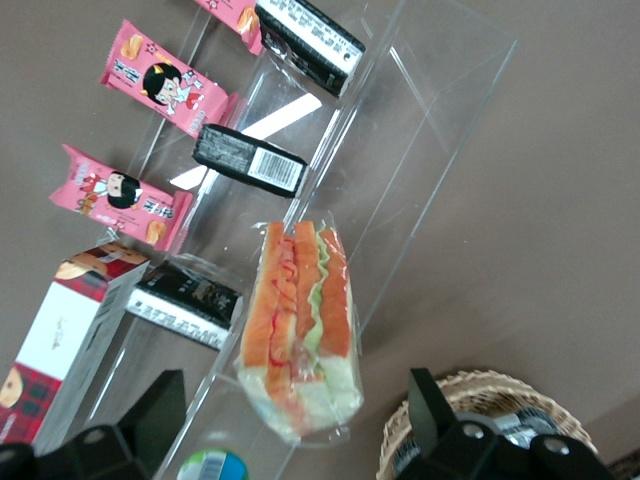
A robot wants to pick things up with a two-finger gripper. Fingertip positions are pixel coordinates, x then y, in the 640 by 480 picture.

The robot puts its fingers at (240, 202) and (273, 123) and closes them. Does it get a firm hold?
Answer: Yes

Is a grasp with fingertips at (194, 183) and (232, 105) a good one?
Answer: Yes

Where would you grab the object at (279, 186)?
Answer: [[246, 197], [270, 129]]

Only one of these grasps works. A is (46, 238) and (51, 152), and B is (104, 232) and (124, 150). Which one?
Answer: B

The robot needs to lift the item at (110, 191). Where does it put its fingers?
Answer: [[120, 233], [144, 164]]

